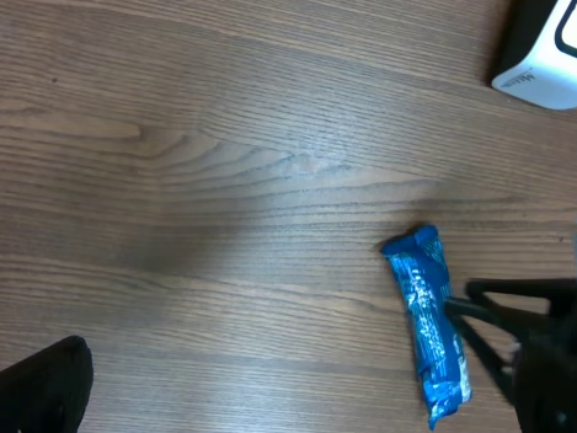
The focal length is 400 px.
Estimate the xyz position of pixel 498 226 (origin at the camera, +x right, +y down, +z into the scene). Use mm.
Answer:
(214, 11, 399)

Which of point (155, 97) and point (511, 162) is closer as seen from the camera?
point (155, 97)

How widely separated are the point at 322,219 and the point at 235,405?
0.20 m

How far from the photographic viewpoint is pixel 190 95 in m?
0.34

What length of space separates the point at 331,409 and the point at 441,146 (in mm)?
279

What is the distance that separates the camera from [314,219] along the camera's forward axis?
37.0cm

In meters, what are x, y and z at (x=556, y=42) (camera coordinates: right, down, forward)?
(0.216, -0.140, 0.314)

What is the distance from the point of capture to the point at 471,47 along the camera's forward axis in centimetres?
37.4

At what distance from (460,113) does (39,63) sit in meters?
0.37

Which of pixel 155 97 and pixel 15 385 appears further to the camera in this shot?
pixel 155 97

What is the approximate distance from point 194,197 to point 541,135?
0.35 m

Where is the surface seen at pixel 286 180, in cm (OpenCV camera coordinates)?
(-0.2, -3.3, 36.2)

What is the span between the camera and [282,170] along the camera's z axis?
361mm

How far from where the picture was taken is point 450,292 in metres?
0.37

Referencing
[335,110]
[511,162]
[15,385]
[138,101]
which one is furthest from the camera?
[511,162]

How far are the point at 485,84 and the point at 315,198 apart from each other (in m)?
0.20

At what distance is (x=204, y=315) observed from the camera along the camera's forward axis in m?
0.36

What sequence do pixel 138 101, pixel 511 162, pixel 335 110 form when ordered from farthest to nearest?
1. pixel 511 162
2. pixel 335 110
3. pixel 138 101

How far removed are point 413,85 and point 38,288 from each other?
14.89 inches

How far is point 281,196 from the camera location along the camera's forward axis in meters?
0.36

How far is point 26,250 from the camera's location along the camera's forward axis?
33.7 cm

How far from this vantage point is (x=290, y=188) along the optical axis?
364 millimetres
